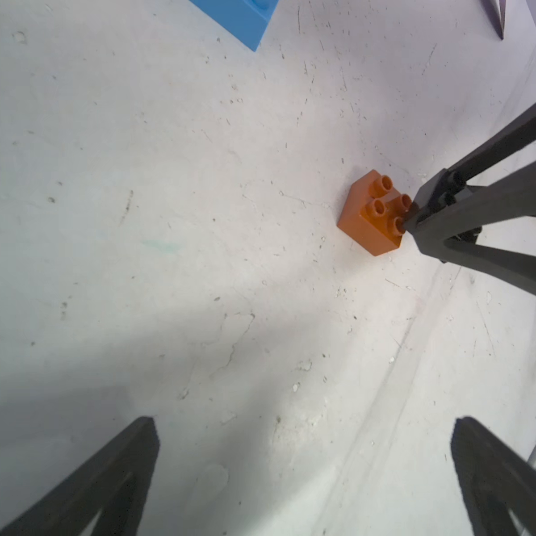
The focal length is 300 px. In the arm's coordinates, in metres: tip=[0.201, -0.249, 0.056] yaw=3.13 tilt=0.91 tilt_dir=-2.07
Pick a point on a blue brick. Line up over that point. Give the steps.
Blue brick: pixel (249, 19)
Going straight down, the gripper lands at: (262, 418)
Error right in the picture: about -0.023 m
Error up in the picture: about 0.172 m
Picture right, in the arm's axes = (cos(yaw), sin(yaw)) = (cos(3.13), sin(3.13)) = (-1.000, 0.012)
Picture up, in the arm's axes = (-sin(yaw), cos(yaw)) = (-0.012, -1.000)
Move = error right * picture right + error up * picture up = -0.023 * (-1.000, 0.012) + 0.172 * (-0.012, -1.000) = (0.021, -0.172) m
Target = tip + move = (0.201, -0.249) + (0.021, -0.172) = (0.222, -0.421) m
Distance to move = sqrt(0.021^2 + (-0.172)^2) = 0.173 m
Lined up before the move (within 0.02 m)? 0.173 >= 0.02, so no
